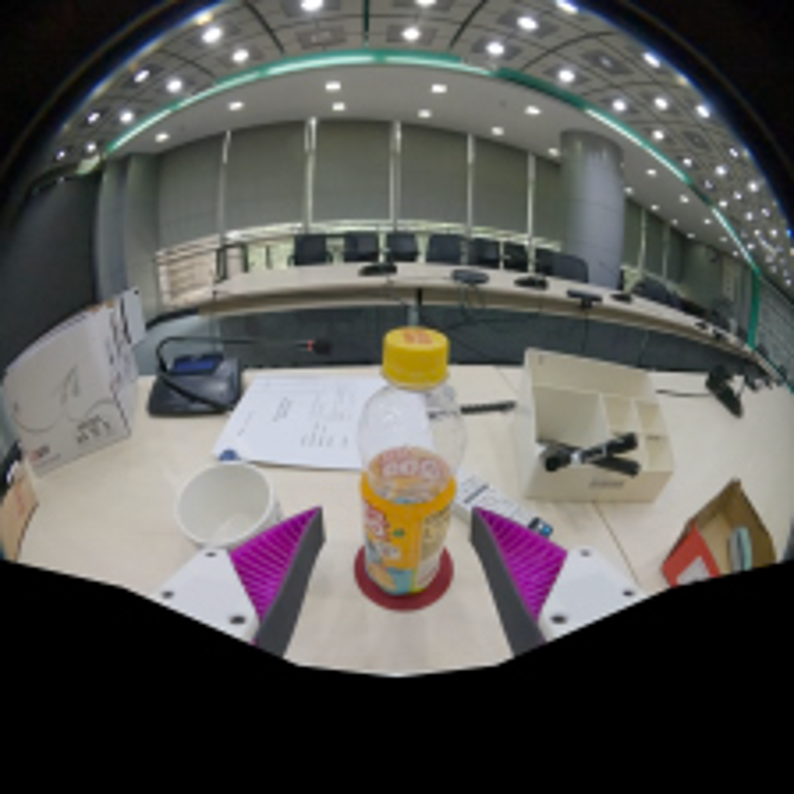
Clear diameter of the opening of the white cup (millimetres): 87 mm
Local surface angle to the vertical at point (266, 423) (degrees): 86°
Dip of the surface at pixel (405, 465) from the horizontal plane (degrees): 80°
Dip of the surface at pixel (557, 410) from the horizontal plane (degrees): 85°
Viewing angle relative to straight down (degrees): 59°
